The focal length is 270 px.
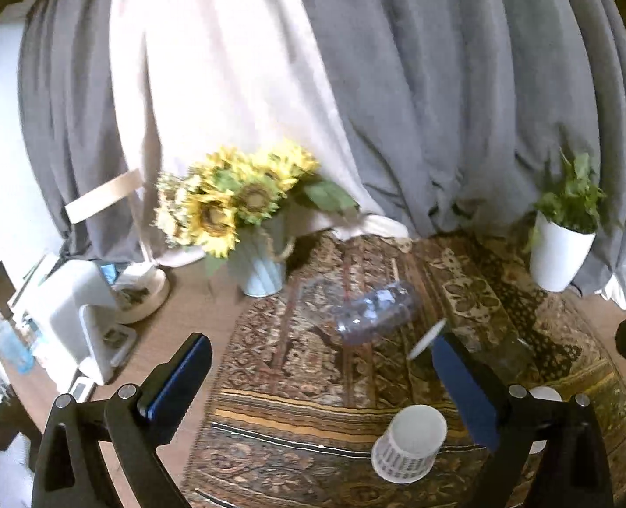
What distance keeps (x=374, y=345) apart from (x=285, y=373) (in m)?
0.126

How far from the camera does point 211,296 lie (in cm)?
49.5

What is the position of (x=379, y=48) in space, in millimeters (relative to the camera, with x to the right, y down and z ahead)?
(105, -332, 330)

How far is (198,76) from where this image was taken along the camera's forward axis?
0.402 m

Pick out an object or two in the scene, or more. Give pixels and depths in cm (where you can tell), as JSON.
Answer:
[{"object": "sunflower vase", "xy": [262, 263], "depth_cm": 43.0}, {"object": "clear plastic bottle", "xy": [371, 309]}, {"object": "white stick", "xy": [427, 338]}, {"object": "white plant pot", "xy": [557, 252]}]

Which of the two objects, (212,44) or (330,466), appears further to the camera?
(212,44)

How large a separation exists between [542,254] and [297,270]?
1.507ft

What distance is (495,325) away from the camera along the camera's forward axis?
320mm

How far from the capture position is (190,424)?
271mm

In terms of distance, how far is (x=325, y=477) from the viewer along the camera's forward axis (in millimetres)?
204

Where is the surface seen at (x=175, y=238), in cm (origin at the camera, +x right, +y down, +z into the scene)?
(-19.5, -2.1, 34.4)

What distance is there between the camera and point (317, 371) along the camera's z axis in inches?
12.77

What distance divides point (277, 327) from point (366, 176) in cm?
32.7

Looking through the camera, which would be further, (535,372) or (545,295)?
(545,295)

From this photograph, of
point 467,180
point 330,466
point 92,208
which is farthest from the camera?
point 467,180

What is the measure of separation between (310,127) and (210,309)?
380 mm

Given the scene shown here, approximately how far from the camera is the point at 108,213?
1.848 ft

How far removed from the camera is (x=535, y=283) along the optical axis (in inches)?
14.12
